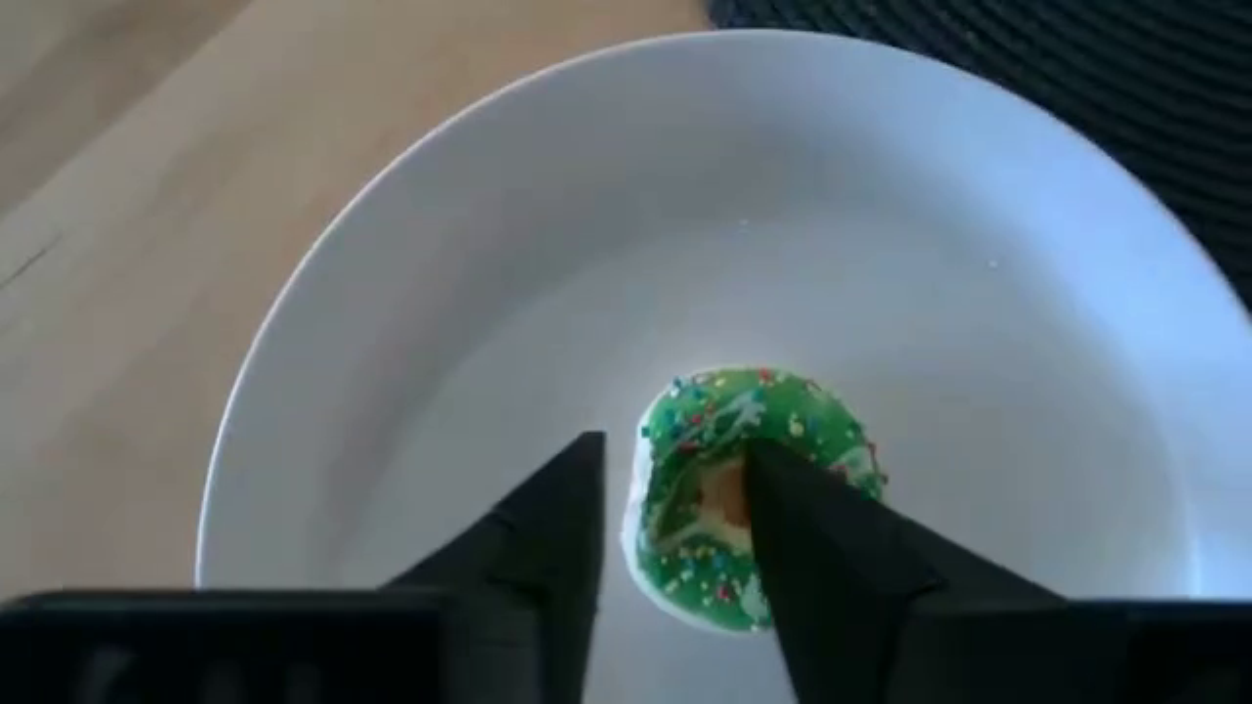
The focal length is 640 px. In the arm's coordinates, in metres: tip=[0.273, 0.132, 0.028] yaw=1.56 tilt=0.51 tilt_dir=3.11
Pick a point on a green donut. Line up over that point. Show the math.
Green donut: pixel (724, 407)
Going straight down, the gripper lands at: (687, 468)
Offset right in the picture ≈ 0.006 m
Offset up in the picture ≈ 0.011 m
Picture right, in the arm's axes = (cos(yaw), sin(yaw)) = (cos(1.56), sin(1.56)) = (0.011, 1.000)
Picture up, in the arm's axes = (-sin(yaw), cos(yaw)) = (-1.000, 0.011)
Move = offset right × picture right + offset up × picture up = 0.006 × (0.011, 1.000) + 0.011 × (-1.000, 0.011) = (-0.011, 0.006) m
Target = tip + move = (0.273, 0.132) + (-0.011, 0.006) = (0.262, 0.138) m
Length of the move = √((-0.011)² + 0.006²) = 0.013 m
Already lined up (within 0.02 m)? 0.013 < 0.02, so yes
